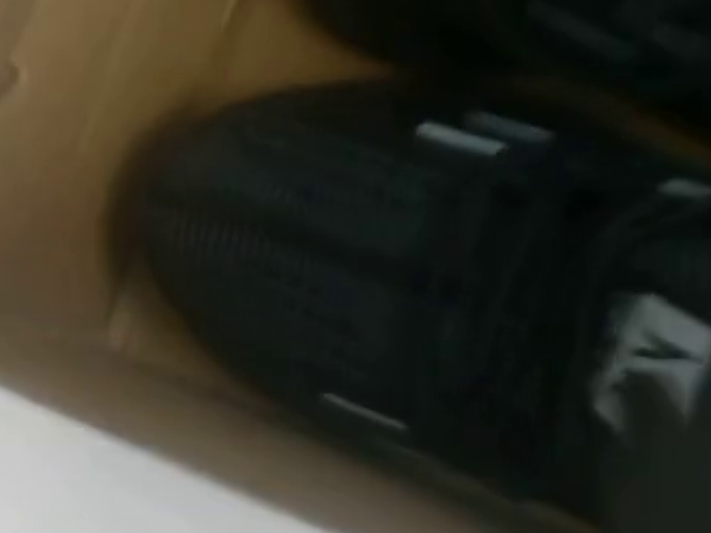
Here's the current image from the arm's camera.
What distance is the spot at pixel column 190, row 9 from the camera at? Reply in plain English. In this image, the depth of the spot at pixel column 190, row 9 is roughly 35.9 centimetres.
Give the depth of the spot at pixel column 207, row 276 relative to the camera. Reply in plain English. The spot at pixel column 207, row 276 has a depth from the camera of 32.6 centimetres.
How far apart, point to point, are the spot at pixel column 194, row 123 and the spot at pixel column 54, row 16? Reply in plain English. A string stretched from the spot at pixel column 194, row 123 to the spot at pixel column 54, row 16 would measure 7.8 centimetres.
From the camera, how far is the spot at pixel column 144, row 69? Reply in plain English. In this image, the depth of the spot at pixel column 144, row 69 is roughly 34.7 centimetres.
depth from camera for the spot at pixel column 110, row 340
Reply in plain English. The estimated depth of the spot at pixel column 110, row 340 from the camera is 37.5 centimetres.
